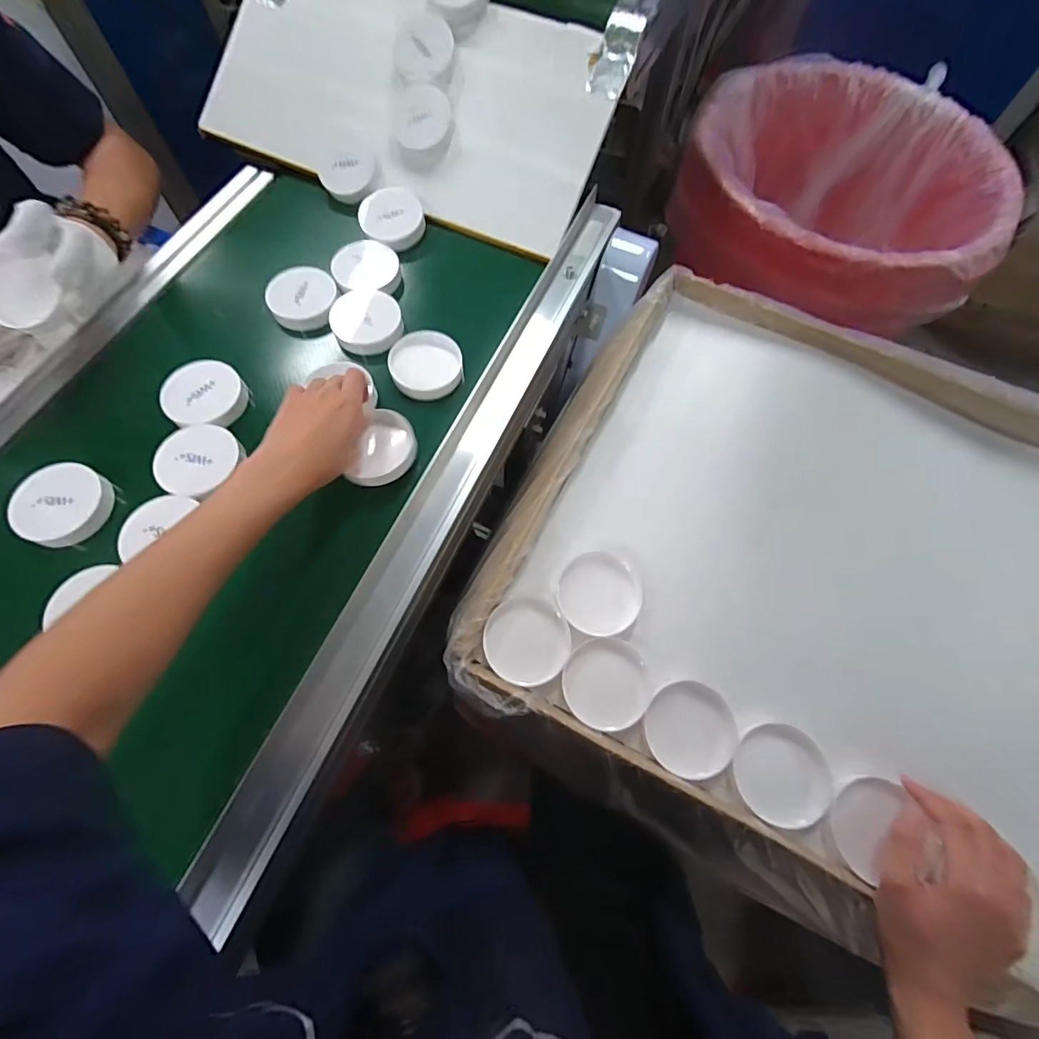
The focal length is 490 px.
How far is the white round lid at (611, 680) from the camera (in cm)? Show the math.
Edges: (606, 638), (606, 733)
Real size: about 8.4 cm
Size in the image = 733 - 638 = 95 px
Depth = focal length * real size / size in the image = 490 * 8.4 / 95 = 43.3 cm
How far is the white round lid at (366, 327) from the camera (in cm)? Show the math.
Edges: (329, 323), (403, 323)
Real size: about 8.5 cm
Size in the image = 403 - 329 = 74 px
Depth = focal length * real size / size in the image = 490 * 8.5 / 74 = 56.3 cm
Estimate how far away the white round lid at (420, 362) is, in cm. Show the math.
Edges: (387, 366), (463, 366)
Real size: about 8.2 cm
Size in the image = 463 - 387 = 76 px
Depth = focal length * real size / size in the image = 490 * 8.2 / 76 = 52.9 cm
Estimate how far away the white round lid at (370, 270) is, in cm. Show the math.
Edges: (330, 267), (400, 267)
Real size: about 8.3 cm
Size in the image = 400 - 330 = 70 px
Depth = focal length * real size / size in the image = 490 * 8.3 / 70 = 58.1 cm
